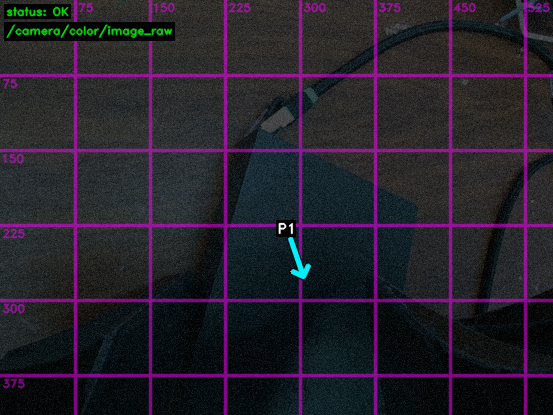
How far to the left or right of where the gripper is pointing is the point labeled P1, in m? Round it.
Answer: Around 0.01 m to the right.
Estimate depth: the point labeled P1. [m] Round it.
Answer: 0.15 m or so.
